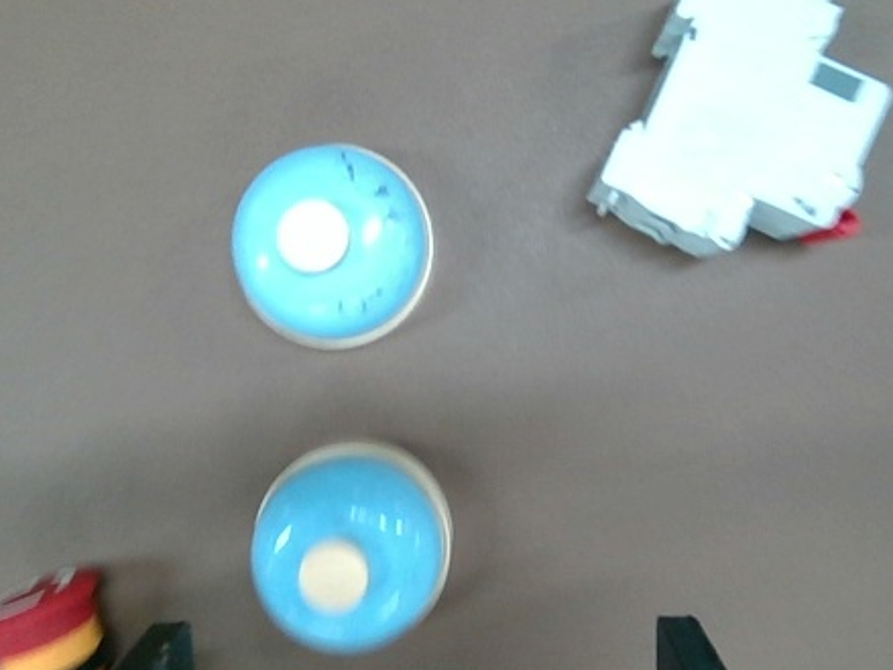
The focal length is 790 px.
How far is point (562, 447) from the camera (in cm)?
26.1
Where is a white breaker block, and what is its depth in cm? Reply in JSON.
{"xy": [753, 135], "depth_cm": 22.3}
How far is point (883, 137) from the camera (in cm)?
25.7
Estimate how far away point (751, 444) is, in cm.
26.0
